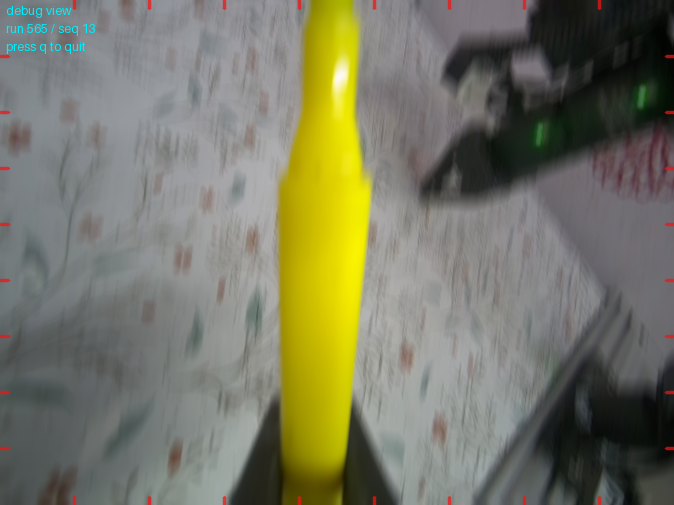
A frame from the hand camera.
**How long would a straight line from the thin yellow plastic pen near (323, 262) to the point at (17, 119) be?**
278 mm.

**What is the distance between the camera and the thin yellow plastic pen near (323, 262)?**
49 mm.

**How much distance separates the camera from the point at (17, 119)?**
183 mm.

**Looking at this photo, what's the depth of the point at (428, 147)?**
450 mm.

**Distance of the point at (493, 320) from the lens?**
367 mm.

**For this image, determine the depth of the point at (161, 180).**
220 mm.

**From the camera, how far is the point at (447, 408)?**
282 mm.

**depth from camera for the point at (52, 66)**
209 mm.

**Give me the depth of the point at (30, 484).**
131 mm.

